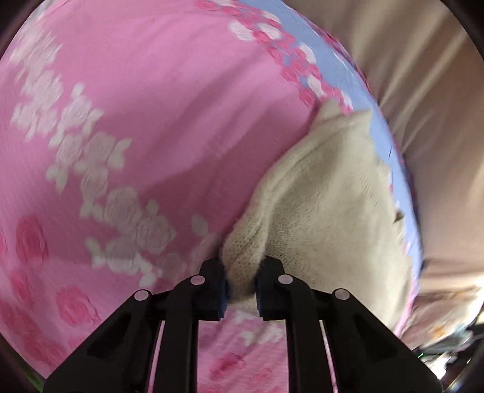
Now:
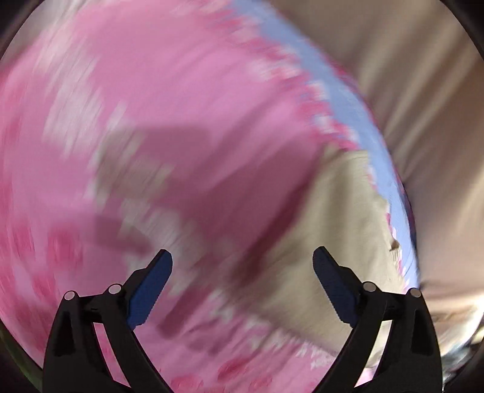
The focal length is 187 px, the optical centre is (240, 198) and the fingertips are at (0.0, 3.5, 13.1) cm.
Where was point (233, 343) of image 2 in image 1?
[222, 338]
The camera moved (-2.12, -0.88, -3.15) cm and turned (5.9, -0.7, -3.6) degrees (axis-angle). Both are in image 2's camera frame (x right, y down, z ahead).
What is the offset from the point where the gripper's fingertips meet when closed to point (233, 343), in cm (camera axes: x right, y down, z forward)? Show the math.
Same point in image 1: (222, 338)
Lens distortion: too large to triangulate
Depth by eye: about 15.8 cm
Right of the camera: about -0.8 cm
Down from the camera: about 15.9 cm
From the fingertips = (right, down, depth) - fingertips = (-0.8, 15.9, 15.8) - (0.0, 3.5, 13.1) = (-0.8, 12.4, 2.7) cm
Between the fingers? no
